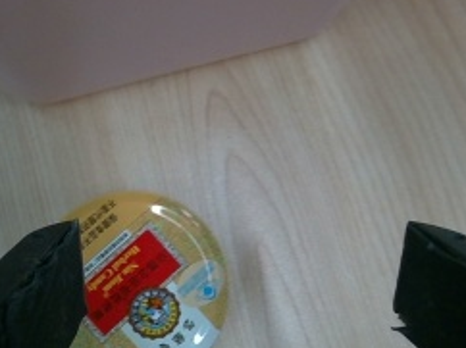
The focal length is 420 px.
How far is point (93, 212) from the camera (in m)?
0.150
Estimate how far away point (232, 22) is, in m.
0.151
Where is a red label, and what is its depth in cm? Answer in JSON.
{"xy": [143, 266], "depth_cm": 15.0}
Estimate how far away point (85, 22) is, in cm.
12.5
